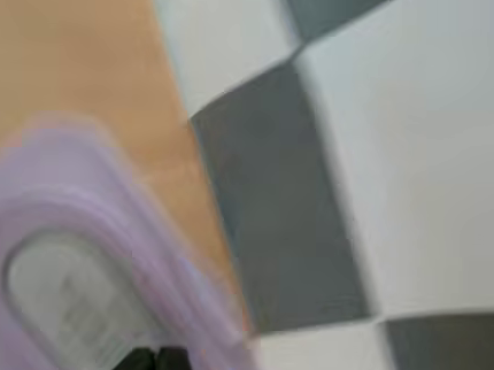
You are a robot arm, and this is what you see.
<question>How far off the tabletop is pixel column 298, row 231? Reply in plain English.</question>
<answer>It's 4.4 cm up.</answer>
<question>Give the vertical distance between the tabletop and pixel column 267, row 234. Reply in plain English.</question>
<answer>It's 2.2 cm up.</answer>
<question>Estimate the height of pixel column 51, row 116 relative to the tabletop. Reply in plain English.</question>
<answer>It's 0.0 cm up.</answer>
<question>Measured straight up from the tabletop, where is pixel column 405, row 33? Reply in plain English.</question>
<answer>It's 12.8 cm up.</answer>
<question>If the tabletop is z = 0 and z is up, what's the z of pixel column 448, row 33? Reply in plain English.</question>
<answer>Its height is 14.5 cm.</answer>
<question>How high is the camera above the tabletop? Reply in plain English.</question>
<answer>It's 20.2 cm up.</answer>
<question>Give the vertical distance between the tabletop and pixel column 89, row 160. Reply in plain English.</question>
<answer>It's 0.0 cm up.</answer>
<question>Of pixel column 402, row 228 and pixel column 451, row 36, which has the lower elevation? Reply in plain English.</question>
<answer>It's pixel column 402, row 228.</answer>
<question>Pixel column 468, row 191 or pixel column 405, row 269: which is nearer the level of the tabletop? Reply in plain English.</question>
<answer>Pixel column 405, row 269 is lower.</answer>
